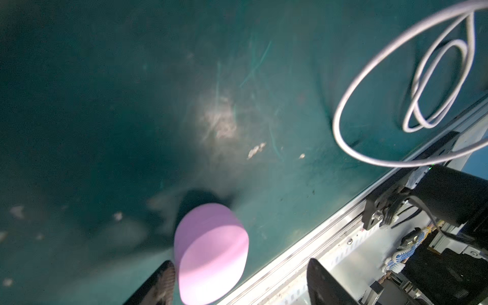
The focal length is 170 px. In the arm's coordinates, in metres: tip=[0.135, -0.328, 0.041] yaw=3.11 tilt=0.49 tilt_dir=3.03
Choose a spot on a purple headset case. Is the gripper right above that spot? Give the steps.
Purple headset case: pixel (210, 253)
Spot straight below the gripper: (238, 258)
Error right in the image ≈ -0.015 m
Error up in the image ≈ 0.012 m
Image right, in the arm's axes = (cos(yaw), sin(yaw)) = (cos(3.11), sin(3.11)) = (-1.000, 0.032)
Image up, in the arm's axes = (-sin(yaw), cos(yaw)) = (-0.032, -1.000)
Move = error right × image right + error up × image up = -0.015 × (-1.000, 0.032) + 0.012 × (-0.032, -1.000) = (0.015, -0.012) m
Goal = tip + move = (0.135, -0.328) + (0.015, -0.012) = (0.150, -0.340) m
Length of the move = √(0.015² + (-0.012)²) = 0.019 m
Lined up (within 0.02 m)? 0.019 < 0.02, so yes
